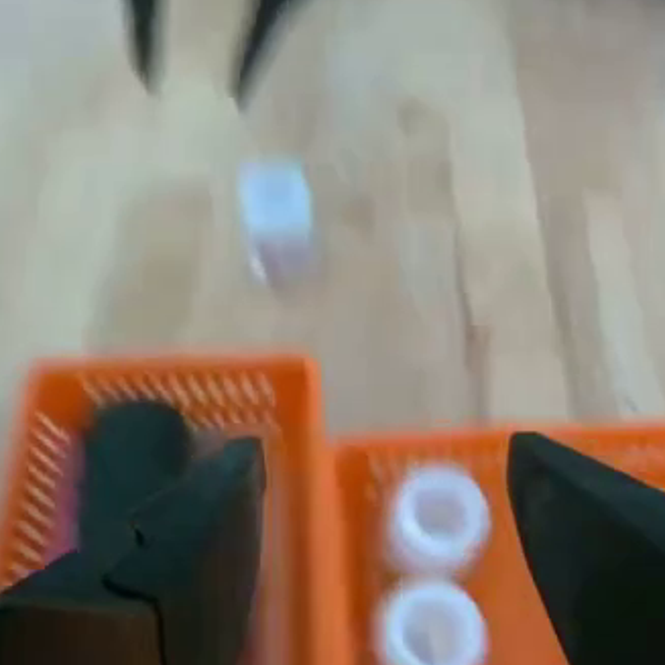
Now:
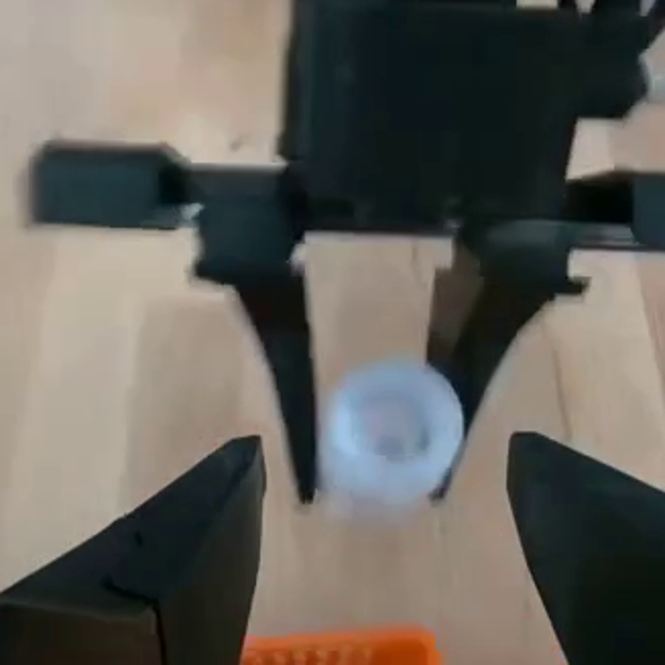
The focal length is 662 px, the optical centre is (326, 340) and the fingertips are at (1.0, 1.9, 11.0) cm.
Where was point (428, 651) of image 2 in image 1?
[309, 376]
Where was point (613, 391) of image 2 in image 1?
[502, 257]
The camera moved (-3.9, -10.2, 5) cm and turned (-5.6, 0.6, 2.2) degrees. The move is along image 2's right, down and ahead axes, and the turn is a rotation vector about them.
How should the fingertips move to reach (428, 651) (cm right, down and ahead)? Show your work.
In image 1: (309, 376)
Lens distortion: small
Corrected for the turn = (309, 376) rotated by (5.6, -0.6, -2.2) degrees = (302, 312)
Shift in y = 312 − 651 = -339 px
Pixels from centre = 312 − 340 = -28 px
Depth = (focal length × move down − pixels from centre × move ahead) ÷ shift = (662 × (-10.2) − (-28) × 5) ÷ (-339) = (-6752.4 − (-140)) ÷ (-339) = -6612.4 ÷ (-339) = 19.5 cm
Right of the camera = (x − centre x) × depth ÷ focal length = (428 − 326) × 19.5 ÷ 662 = 3.0 cm
Down from the camera = (y − centre y) × depth ÷ focal length = (651 − 340) × 19.5 ÷ 662 = 9.2 cm
From the fingertips = (right, down, depth) − fingertips = (3.0, 9.2, 19.5) − (1.0, 1.9, 11.0) = (2.0, 7.3, 8.5) cm
If I closed now, would that point be between the fingertips? no
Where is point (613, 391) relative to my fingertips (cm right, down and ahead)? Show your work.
In image 1: (502, 257)
Lens distortion: small
Corrected for the turn = (502, 257) rotated by (5.6, -0.6, -2.2) degrees = (493, 184)
Shift in y = 184 − 391 = -207 px
Pixels from centre = 184 − 340 = -156 px
Depth = (focal length × move down − pixels from centre × move ahead) ÷ shift = (662 × (-10.2) − (-156) × 5) ÷ (-207) = (-6752.4 − (-780)) ÷ (-207) = -5972.4 ÷ (-207) = 28.9 cm
Right of the camera = (x − centre x) × depth ÷ focal length = (613 − 326) × 28.9 ÷ 662 = 12.5 cm
Down from the camera = (y − centre y) × depth ÷ focal length = (391 − 340) × 28.9 ÷ 662 = 2.2 cm
From the fingertips = (right, down, depth) − fingertips = (12.5, 2.2, 28.9) − (1.0, 1.9, 11.0) = (11.5, 0.3, 17.9) cm
If I closed now, would that point be between the fingertips? no
